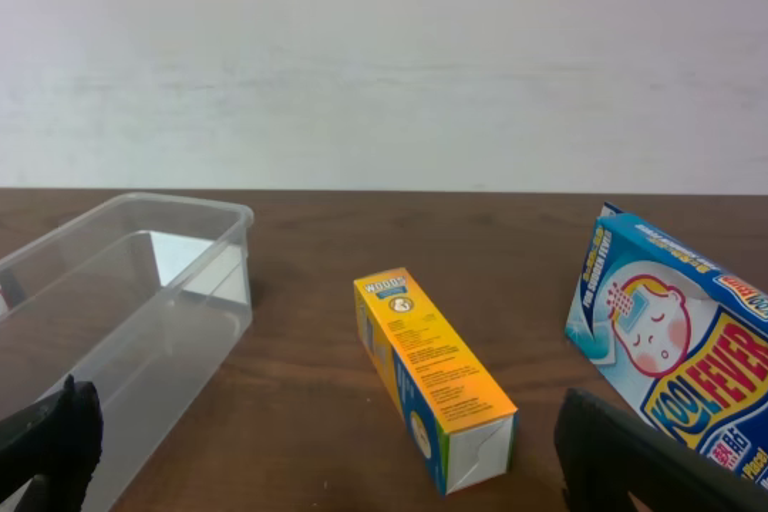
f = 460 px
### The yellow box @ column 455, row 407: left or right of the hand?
right

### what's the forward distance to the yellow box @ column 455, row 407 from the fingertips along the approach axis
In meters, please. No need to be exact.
0.11

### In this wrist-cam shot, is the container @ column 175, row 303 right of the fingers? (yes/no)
No.

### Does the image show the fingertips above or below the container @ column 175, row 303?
Below.

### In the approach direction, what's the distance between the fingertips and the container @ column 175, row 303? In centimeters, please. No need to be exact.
16

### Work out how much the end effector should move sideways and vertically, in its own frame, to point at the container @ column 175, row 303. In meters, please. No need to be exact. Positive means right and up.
-0.09, -0.07

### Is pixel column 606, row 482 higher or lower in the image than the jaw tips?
Lower.

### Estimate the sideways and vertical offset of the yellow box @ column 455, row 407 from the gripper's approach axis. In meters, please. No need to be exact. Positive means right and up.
0.06, -0.10

